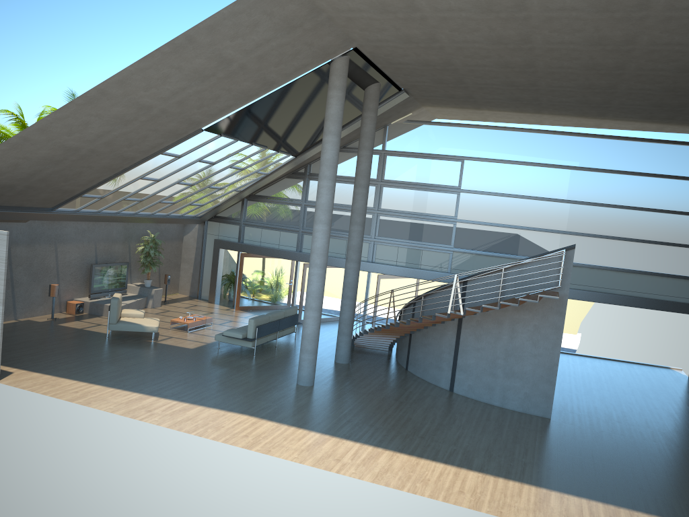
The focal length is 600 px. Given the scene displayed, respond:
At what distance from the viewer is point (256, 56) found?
10.9 meters

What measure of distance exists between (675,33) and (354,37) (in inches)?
215

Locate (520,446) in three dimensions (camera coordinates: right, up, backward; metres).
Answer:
(3.12, -3.33, -10.58)

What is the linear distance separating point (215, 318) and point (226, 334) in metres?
4.25

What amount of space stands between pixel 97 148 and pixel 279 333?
6630mm

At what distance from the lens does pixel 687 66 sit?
11.0 meters

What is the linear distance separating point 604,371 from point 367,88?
10.5m

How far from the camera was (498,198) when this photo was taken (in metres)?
17.6

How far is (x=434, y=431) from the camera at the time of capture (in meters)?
10.9

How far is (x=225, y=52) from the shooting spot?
10.4m

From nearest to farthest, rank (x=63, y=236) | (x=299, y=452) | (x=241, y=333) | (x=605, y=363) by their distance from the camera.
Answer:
1. (x=299, y=452)
2. (x=241, y=333)
3. (x=63, y=236)
4. (x=605, y=363)

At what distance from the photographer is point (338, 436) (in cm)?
1011

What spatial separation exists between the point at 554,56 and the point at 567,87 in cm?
254

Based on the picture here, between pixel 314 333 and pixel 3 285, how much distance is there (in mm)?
5940

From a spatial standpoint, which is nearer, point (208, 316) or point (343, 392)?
point (343, 392)

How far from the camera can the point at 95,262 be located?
18.1 m

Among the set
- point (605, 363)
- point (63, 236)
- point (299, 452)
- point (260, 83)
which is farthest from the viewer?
point (605, 363)

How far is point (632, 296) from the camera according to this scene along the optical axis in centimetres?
1681

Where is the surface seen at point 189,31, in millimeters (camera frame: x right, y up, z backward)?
(-2420, 3534, -9312)

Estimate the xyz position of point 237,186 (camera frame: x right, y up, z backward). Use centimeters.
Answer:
(-338, 228, -1881)

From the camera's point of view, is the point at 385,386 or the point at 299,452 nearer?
the point at 299,452

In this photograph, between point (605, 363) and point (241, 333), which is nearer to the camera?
point (241, 333)

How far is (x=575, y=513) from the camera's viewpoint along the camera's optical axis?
8.28 meters
